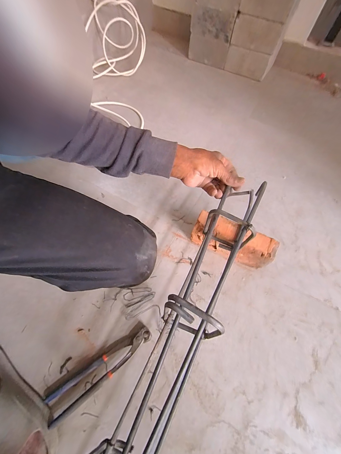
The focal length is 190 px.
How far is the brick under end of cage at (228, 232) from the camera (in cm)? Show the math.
Opposite edges: (195, 223), (274, 258)
Real size parallel to the image plane ≈ 21.9 cm
Size in the image = √((274 − 195)² + (258 − 223)²) = 86 px
Depth = focal length × real size / size in the image = 190 × 21.9 / 86 = 48.4 cm
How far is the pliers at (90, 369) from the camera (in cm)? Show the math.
Opposite edges: (48, 422), (150, 337)
Real size parallel to the image plane ≈ 26.5 cm
Size in the image = √((150 − 48)² + (422 − 337)²) = 133 px
Depth = focal length × real size / size in the image = 190 × 26.5 / 133 = 37.9 cm
